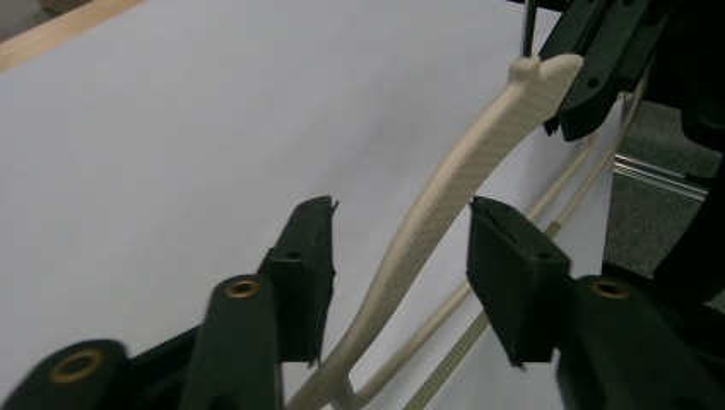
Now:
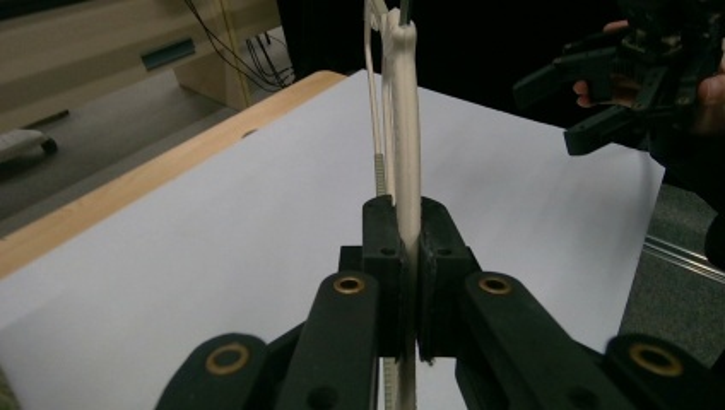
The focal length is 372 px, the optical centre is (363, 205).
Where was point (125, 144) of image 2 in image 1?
out of view
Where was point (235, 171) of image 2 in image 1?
[73, 74]
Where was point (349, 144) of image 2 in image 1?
[244, 31]
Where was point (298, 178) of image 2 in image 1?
[171, 78]
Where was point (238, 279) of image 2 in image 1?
[75, 223]
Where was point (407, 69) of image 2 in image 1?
moved
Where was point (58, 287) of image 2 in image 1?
out of view
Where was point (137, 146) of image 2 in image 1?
out of view
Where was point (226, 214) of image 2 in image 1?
[58, 133]
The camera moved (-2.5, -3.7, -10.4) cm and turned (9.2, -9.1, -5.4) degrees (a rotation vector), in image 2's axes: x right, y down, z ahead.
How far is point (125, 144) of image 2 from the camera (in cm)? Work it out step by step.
In image 1: out of view, so can't triangulate
Depth by eye ~ 163.5 cm
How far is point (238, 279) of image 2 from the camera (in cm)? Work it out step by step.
In image 1: (75, 223)
Lens distortion: small
With the camera's turn undone = (75, 223) rotated by (-9.2, 9.1, 5.4) degrees = (154, 256)
Parallax in x = 154 - 238 = -84 px
Pixels from centre = 154 - 363 = -209 px
Depth = (focal length * move right - pixels from centre * move ahead) / parallax = (372 * (-2.5) - (-209) * (-10.4)) / (-84) = (-930 - 2173.6) / (-84) = -3103.6 / (-84) = 36.9 cm
